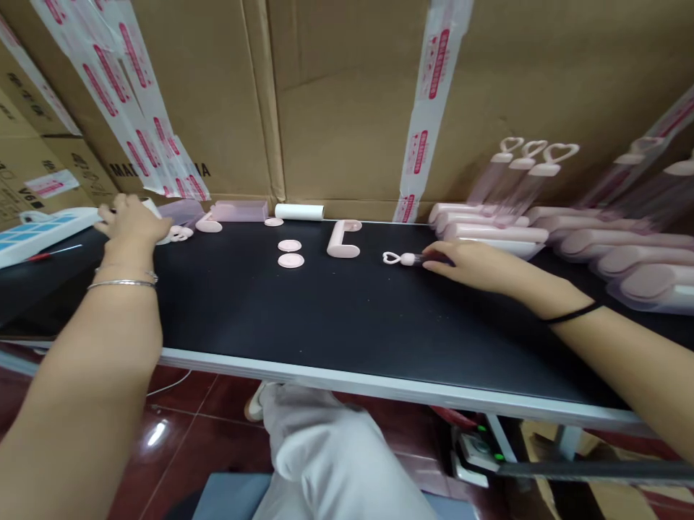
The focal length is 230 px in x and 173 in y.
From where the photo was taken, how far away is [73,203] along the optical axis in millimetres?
408

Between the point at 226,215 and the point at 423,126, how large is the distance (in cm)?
40.6

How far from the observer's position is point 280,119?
1.192 feet

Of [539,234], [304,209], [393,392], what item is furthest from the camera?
[304,209]

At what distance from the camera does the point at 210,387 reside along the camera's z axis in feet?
2.48

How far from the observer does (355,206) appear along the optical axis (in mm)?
487

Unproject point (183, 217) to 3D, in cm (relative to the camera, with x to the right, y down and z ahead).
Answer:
(-35.1, -12.3, 43.1)

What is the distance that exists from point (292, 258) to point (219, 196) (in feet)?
0.95

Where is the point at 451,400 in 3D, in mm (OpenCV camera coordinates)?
(78, 145, 201)

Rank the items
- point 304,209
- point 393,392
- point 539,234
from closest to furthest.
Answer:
point 393,392, point 539,234, point 304,209

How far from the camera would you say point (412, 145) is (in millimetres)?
404

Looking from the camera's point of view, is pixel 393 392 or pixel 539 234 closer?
pixel 393 392

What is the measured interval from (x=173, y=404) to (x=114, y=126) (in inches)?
43.36

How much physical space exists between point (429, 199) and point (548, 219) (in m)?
0.18

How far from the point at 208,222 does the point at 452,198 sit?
466 mm

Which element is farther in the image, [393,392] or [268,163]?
[268,163]

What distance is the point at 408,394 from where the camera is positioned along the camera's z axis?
199mm

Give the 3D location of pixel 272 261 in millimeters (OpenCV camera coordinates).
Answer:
(-116, 3, 336)

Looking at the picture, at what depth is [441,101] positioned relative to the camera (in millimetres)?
363

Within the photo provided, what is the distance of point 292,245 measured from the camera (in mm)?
370

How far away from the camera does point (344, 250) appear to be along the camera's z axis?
351 mm

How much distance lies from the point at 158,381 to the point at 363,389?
3.781ft
